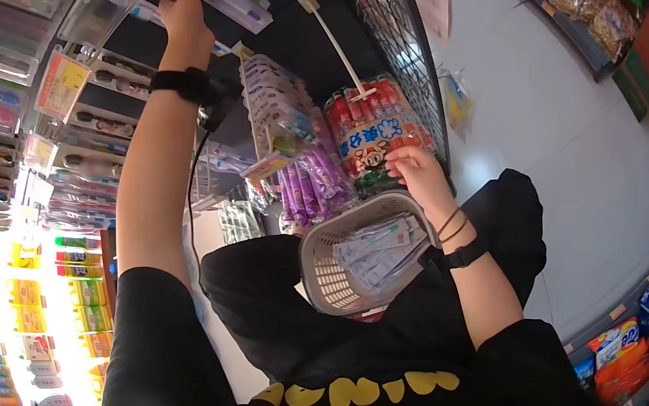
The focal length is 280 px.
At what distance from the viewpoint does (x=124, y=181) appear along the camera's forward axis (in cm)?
22.2

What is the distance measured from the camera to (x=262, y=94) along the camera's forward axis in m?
0.450

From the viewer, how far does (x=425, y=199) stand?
1.148ft

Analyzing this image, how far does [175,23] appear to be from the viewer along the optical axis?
8.65 inches

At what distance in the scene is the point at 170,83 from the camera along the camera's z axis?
23.4 centimetres

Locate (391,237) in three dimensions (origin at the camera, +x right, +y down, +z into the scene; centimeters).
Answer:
(18.9, 9.8, 76.4)

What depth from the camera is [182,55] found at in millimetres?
228

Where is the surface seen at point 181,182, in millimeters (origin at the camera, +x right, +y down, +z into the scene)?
(-147, -19, 256)

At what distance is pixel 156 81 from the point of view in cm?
23.3

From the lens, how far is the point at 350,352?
415mm

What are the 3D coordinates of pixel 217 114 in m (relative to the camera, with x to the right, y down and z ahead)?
(-0.123, -0.102, 0.290)

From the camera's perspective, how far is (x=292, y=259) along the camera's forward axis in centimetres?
77.1
